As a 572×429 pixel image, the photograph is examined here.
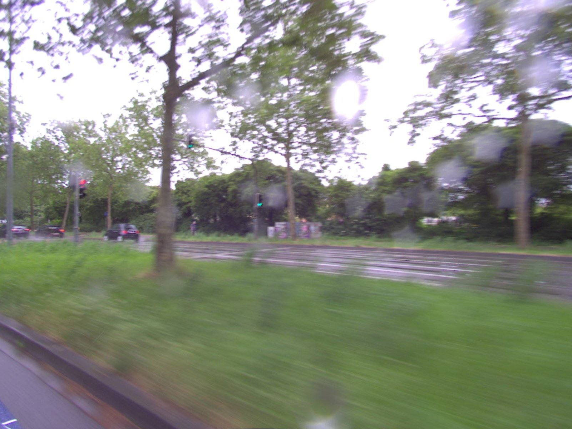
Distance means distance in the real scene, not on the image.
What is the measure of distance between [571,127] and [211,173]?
25183 mm

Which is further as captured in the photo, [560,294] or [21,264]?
[21,264]

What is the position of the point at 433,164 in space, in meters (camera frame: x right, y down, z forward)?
(8.09, -2.64, 20.18)

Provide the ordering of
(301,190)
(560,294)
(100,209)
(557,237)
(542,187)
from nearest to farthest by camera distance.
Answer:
(560,294) < (542,187) < (557,237) < (301,190) < (100,209)

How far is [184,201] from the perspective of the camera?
38664 millimetres

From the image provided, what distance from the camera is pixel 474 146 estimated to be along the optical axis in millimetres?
21826

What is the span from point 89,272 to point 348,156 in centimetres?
1656

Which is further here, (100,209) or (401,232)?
(100,209)

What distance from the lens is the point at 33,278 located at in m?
7.65

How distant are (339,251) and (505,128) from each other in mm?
10583

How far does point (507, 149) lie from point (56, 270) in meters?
21.8

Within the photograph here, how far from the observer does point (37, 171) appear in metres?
42.0

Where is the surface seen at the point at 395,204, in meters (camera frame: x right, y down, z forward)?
(7.28, -0.64, 24.43)

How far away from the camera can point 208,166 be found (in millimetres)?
30237

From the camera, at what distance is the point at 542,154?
19761mm

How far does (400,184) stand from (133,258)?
18.3 m

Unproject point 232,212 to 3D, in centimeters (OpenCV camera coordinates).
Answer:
(-543, -25, 3600)

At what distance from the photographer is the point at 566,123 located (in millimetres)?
20038

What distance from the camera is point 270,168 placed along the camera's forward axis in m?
24.5

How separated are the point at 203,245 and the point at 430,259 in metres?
15.5

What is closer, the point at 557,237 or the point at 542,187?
the point at 542,187

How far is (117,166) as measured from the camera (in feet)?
111

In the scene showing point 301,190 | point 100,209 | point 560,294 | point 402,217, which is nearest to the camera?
point 560,294
